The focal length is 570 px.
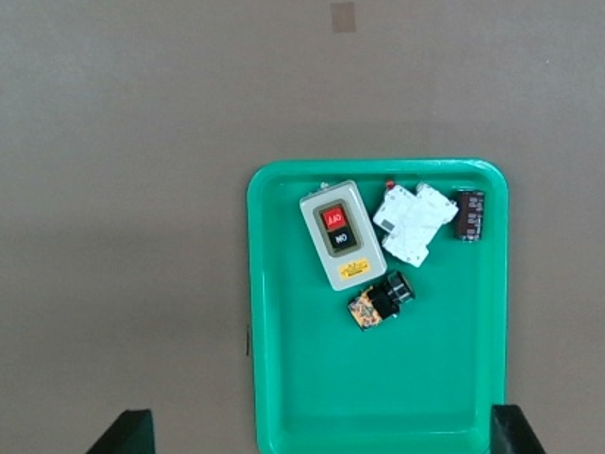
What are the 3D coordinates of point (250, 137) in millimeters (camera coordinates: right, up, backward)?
(-53, 93, -595)

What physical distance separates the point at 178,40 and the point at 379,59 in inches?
8.07

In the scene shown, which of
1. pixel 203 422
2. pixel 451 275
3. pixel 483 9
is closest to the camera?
pixel 483 9

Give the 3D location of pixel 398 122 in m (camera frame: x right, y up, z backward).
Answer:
(0.100, 0.108, -0.578)

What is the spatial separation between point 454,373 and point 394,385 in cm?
6.7

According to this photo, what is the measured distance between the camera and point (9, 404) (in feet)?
2.200

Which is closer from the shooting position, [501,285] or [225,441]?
[501,285]

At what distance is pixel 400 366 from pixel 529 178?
246 millimetres

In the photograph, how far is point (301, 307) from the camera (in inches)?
24.40

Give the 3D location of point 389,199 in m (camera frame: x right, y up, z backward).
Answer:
(0.087, 0.028, -0.561)

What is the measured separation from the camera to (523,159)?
57.3cm

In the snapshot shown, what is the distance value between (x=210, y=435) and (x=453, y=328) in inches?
11.62

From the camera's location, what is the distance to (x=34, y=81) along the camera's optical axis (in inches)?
23.79

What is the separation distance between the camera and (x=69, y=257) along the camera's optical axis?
2.081 feet

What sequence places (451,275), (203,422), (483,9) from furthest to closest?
(203,422)
(451,275)
(483,9)

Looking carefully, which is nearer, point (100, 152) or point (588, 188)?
point (588, 188)

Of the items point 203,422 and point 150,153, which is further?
point 203,422

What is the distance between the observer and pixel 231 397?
2.122 ft

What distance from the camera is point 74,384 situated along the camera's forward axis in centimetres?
66.0

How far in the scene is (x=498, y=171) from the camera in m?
0.555

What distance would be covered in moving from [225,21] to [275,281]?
0.271m

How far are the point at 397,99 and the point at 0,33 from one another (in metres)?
0.408

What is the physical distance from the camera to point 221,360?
640 millimetres
